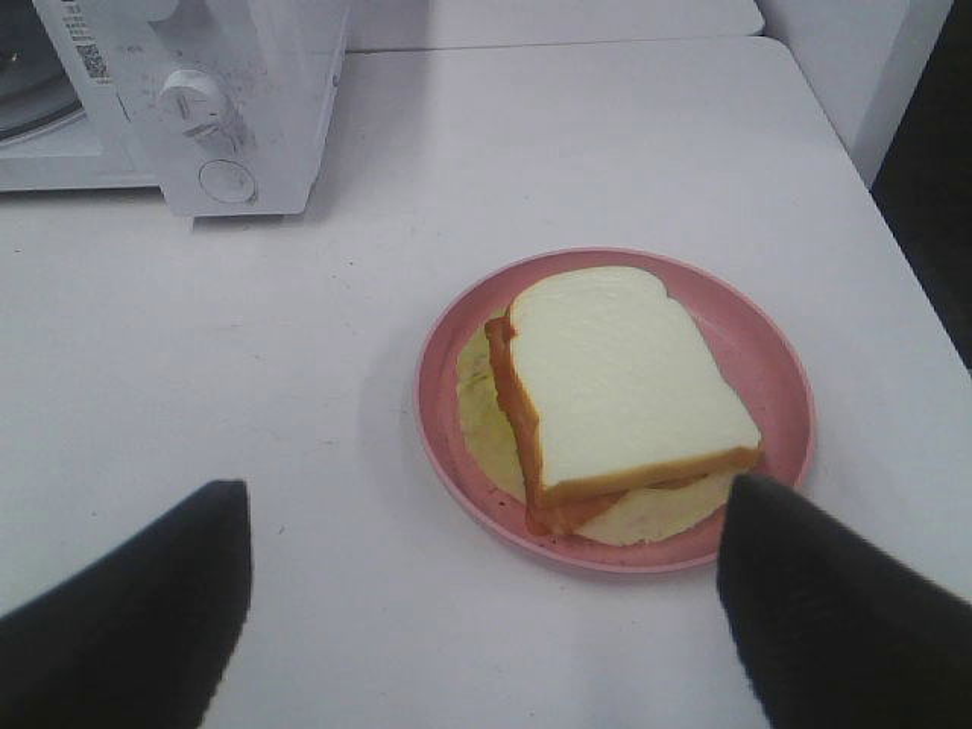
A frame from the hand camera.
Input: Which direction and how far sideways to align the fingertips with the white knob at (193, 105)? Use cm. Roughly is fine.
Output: It comes to 16 centimetres to the left.
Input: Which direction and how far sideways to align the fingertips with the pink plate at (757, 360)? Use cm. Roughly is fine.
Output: It comes to 16 centimetres to the right.
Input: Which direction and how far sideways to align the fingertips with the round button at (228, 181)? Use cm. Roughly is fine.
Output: It comes to 16 centimetres to the left.
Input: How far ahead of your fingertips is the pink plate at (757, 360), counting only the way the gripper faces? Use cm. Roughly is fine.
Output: Roughly 29 centimetres.
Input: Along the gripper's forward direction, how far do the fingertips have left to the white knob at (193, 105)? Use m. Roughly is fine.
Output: It's 0.36 metres.
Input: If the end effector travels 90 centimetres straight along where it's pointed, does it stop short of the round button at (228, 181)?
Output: No
